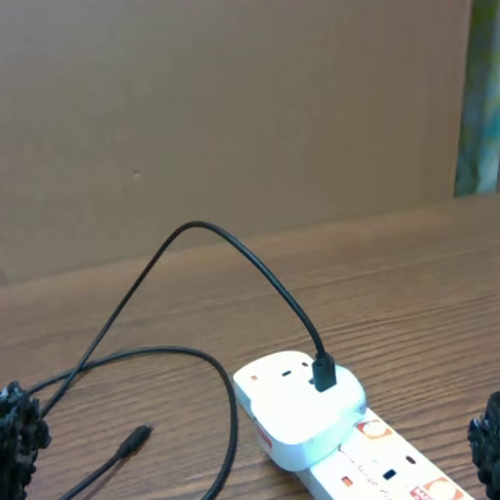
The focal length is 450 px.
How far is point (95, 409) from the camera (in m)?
0.363
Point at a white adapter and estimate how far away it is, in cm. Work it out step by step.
Location: (304, 417)
Endpoints: (257, 427), (354, 376)
Size in the image = √((354 - 257)² + (427 - 376)²) = 110 px
True size ≈ 6.8 cm
Distance from the camera = focal length × true size / size in the image = 450 × 6.8 / 110 = 27.8 cm
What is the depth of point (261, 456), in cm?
30.6
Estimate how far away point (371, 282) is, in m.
0.501
